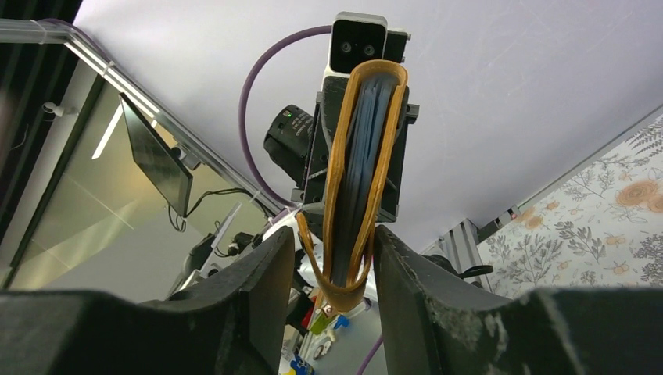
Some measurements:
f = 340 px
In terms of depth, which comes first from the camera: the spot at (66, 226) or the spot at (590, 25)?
The spot at (590, 25)
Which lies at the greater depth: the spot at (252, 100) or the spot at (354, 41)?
The spot at (252, 100)
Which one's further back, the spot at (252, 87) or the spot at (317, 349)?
The spot at (317, 349)
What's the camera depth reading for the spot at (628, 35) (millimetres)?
~546 mm
